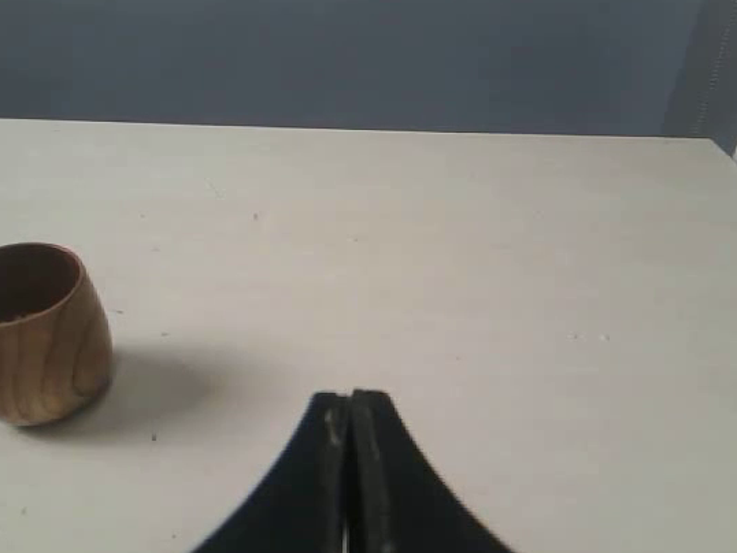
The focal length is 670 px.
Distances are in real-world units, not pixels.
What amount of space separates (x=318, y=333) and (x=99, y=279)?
0.160 metres

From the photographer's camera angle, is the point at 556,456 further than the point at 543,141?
No

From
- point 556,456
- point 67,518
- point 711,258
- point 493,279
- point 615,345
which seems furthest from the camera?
point 711,258

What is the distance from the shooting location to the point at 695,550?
315 millimetres

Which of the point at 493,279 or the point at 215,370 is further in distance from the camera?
the point at 493,279

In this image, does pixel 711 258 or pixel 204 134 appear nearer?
pixel 711 258

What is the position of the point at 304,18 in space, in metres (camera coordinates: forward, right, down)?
(0.852, -0.081, -0.329)

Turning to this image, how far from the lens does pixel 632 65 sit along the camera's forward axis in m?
0.923

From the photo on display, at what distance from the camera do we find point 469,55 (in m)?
0.897

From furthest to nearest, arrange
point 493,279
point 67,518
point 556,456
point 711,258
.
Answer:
point 711,258, point 493,279, point 556,456, point 67,518

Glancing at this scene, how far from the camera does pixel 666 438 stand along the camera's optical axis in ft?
1.208

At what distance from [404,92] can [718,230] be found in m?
0.488

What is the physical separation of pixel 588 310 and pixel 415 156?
9.73 inches

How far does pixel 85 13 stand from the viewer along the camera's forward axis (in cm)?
83.3

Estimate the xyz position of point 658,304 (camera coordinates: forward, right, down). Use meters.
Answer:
(0.465, 0.196, 0.019)

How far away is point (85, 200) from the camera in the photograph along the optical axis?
1.791 feet

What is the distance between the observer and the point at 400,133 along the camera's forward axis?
67.7 centimetres

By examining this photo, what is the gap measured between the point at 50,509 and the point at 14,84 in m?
0.742

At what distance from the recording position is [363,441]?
0.097m

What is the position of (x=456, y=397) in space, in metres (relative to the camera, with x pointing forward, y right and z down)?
(0.385, 0.050, 0.068)

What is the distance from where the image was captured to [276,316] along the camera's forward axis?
43.6cm

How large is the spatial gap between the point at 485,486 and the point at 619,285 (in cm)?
21.1
